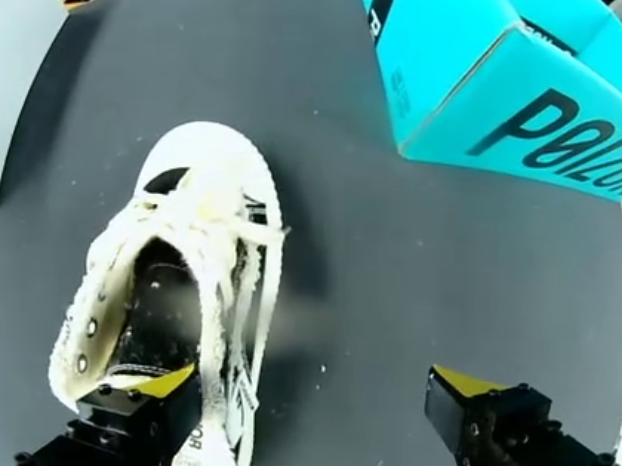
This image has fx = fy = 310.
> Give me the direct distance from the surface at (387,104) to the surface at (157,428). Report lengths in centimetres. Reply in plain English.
Straight-line distance, the surface at (387,104) to the surface at (157,428): 27.6 centimetres.
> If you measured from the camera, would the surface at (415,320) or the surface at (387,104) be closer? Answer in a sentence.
Looking at the surface at (415,320) and the surface at (387,104), the camera sits closer to the surface at (415,320).
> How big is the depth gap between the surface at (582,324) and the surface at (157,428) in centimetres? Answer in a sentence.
Depth-wise, the surface at (582,324) exceeds the surface at (157,428) by 17.4 centimetres.
